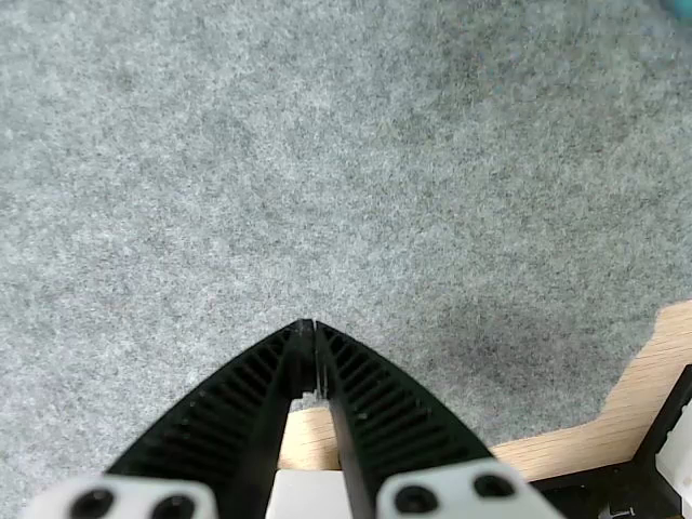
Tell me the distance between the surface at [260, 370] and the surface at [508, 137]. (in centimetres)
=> 15.3
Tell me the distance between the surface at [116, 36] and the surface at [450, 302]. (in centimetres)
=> 18.3
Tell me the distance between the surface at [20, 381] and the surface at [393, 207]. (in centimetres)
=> 20.5
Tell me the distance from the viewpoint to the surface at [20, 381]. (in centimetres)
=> 24.8
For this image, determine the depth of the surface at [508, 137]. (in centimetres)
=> 20.9
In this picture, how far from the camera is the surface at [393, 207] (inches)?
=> 8.6
